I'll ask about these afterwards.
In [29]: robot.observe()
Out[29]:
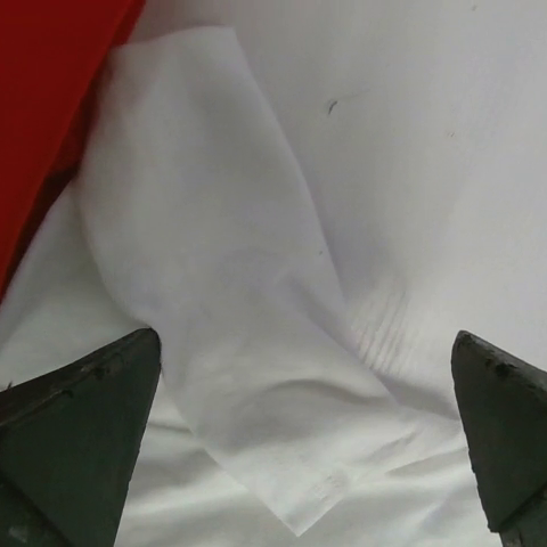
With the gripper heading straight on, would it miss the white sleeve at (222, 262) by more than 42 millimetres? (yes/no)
no
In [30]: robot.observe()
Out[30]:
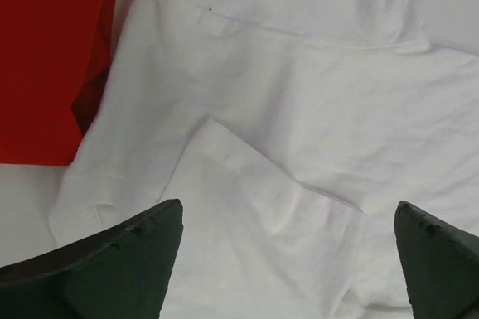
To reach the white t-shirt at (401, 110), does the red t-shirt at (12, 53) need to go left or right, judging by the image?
right
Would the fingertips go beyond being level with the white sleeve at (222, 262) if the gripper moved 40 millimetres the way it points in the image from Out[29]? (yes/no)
yes
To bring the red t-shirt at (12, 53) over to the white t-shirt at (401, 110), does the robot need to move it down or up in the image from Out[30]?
down
